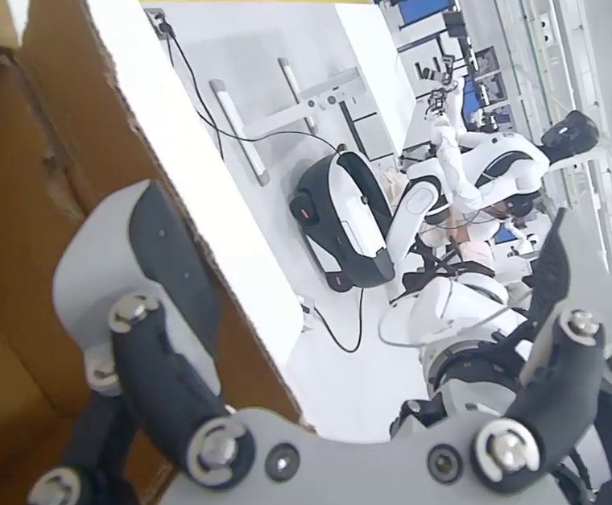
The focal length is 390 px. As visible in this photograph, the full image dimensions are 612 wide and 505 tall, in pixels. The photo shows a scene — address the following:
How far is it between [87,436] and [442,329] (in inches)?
9.93

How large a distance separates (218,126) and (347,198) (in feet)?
2.234

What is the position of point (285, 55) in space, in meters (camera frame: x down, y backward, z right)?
(-1.229, -2.300, -0.140)

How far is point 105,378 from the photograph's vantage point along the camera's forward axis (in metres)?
0.088

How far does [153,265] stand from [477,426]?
0.075 meters

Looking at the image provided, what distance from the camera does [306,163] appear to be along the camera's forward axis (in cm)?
220.8

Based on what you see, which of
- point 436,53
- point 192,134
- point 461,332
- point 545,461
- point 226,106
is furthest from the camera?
point 436,53

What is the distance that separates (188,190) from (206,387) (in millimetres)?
468

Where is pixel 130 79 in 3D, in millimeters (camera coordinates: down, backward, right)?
(-205, -458, -210)

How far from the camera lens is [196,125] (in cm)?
55.5

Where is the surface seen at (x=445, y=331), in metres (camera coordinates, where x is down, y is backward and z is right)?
(0.060, -0.290, 0.105)

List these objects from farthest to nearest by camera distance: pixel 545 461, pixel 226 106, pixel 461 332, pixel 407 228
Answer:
pixel 407 228 > pixel 226 106 > pixel 461 332 > pixel 545 461

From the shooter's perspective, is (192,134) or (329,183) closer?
(192,134)

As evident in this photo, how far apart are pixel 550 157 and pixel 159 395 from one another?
193.2 cm

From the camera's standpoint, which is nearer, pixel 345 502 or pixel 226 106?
pixel 345 502

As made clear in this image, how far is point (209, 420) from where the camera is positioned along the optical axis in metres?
0.074

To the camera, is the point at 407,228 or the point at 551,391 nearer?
the point at 551,391

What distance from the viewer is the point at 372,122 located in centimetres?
299.8

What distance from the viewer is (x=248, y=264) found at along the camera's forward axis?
1.941ft

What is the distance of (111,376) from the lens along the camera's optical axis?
0.289 ft

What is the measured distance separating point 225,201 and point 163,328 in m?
0.509

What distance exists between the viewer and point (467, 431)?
6.2 centimetres

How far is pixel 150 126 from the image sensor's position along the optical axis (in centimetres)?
47.7
